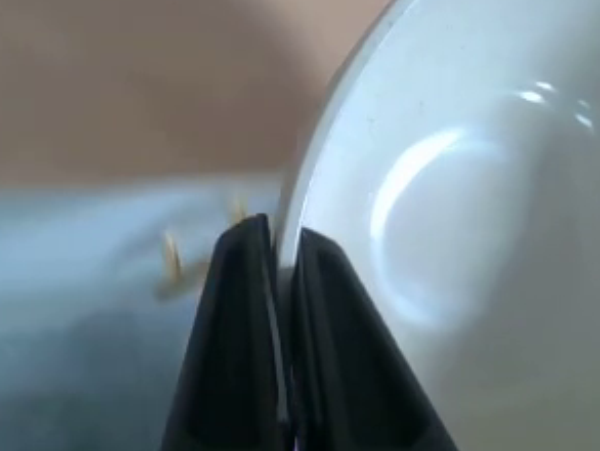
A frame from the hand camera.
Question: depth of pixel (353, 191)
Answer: ~15.8 centimeters

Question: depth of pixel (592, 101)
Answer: ~17.8 centimeters

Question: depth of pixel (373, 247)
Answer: ~16.8 centimeters

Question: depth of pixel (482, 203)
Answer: ~17.8 centimeters

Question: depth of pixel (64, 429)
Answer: ~86.5 centimeters

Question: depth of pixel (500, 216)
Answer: ~18.0 centimeters

